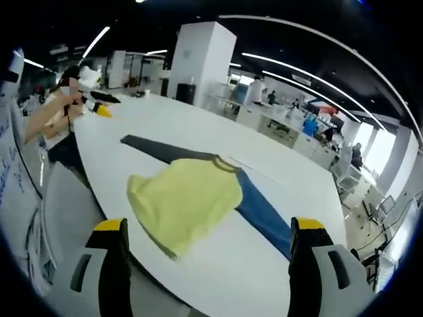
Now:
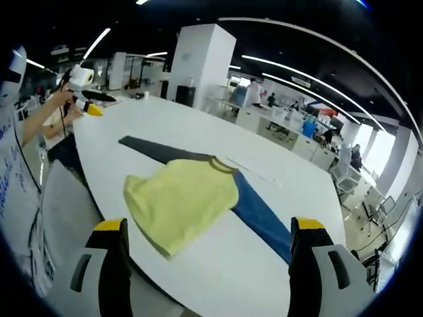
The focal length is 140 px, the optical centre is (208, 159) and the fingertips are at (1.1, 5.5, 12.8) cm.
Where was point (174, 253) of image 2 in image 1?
[181, 254]
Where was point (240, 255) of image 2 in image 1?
[245, 255]
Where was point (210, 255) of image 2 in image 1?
[216, 255]
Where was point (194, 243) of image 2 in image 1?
[200, 243]
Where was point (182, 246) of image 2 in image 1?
[188, 247]
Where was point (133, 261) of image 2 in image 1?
[138, 261]
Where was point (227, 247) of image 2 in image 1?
[233, 247]
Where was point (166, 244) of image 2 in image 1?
[172, 245]
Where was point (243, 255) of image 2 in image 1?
[248, 255]
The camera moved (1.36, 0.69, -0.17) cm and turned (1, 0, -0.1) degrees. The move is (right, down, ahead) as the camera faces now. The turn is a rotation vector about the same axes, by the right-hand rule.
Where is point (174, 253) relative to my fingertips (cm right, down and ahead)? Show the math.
Same point in image 1: (181, 254)
Lens distortion: too large to triangulate
Depth ≈ 25.8 cm
Right of the camera ≈ -7.7 cm
Down from the camera ≈ 21.5 cm
Offset = (right, down, depth) − fingertips = (-7.7, 21.5, 25.8) − (1.1, 5.5, 12.8) = (-8.8, 16.0, 13.0) cm
Between the fingers? no
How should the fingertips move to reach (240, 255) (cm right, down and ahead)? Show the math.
Same point in image 1: (245, 255)
Lens distortion: too large to triangulate
Depth ≈ 28.3 cm
Right of the camera ≈ 7.8 cm
Down from the camera ≈ 24.0 cm
Offset = (right, down, depth) − fingertips = (7.8, 24.0, 28.3) − (1.1, 5.5, 12.8) = (6.7, 18.5, 15.5) cm
Between the fingers? no
